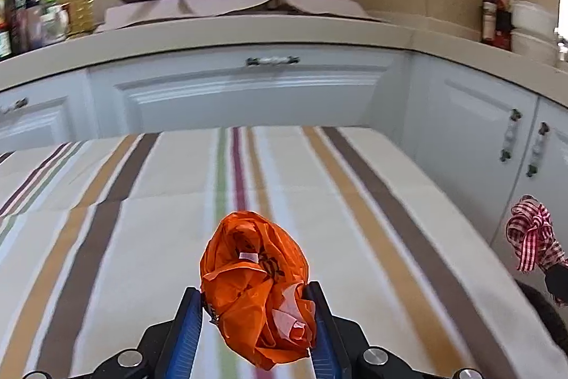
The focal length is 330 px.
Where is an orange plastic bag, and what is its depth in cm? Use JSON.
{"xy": [253, 271], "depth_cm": 10.9}
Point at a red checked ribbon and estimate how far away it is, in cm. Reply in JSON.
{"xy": [529, 233], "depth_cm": 12.0}
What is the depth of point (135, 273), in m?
0.24
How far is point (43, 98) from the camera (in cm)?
54.7
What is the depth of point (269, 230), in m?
0.12
